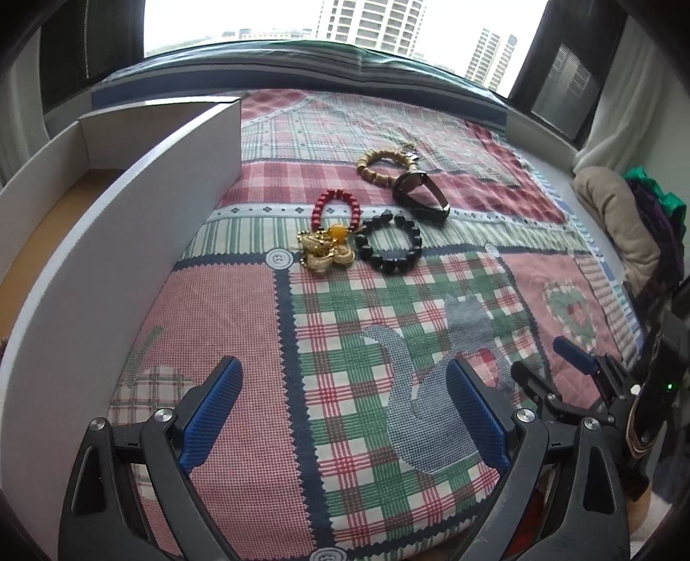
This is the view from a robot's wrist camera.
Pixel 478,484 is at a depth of 13.5 cm.
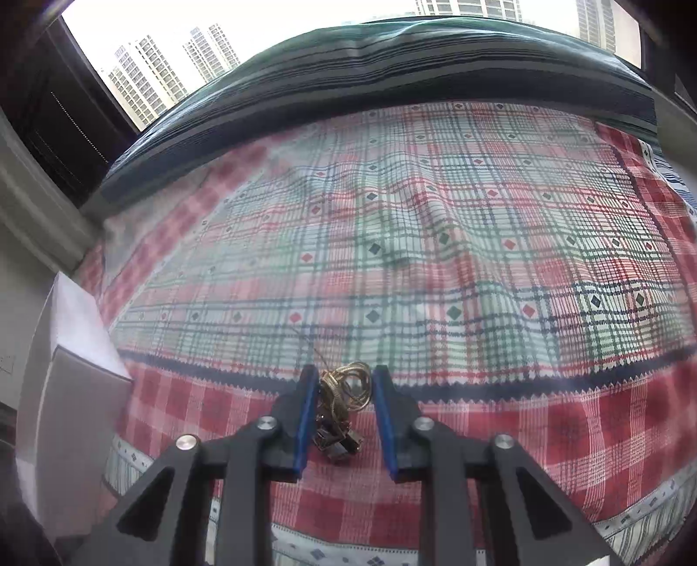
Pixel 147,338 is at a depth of 21.8 cm.
